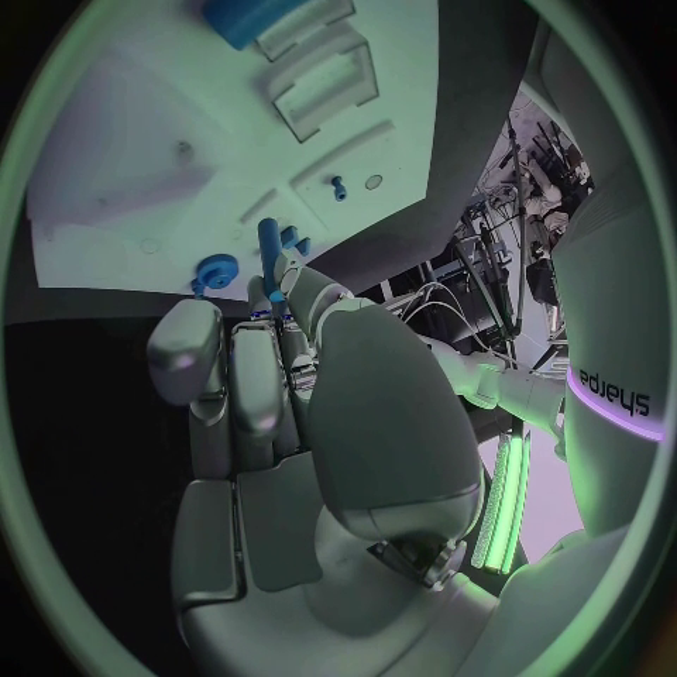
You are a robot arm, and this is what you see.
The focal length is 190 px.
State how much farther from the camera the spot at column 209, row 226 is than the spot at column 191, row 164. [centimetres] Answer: 6.9 cm
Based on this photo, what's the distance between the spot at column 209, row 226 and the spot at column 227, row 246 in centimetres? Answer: 4.5 cm
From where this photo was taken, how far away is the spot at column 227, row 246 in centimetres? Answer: 21.4 cm
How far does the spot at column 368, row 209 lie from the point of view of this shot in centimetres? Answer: 25.4 cm
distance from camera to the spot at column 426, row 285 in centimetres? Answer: 127.8 cm
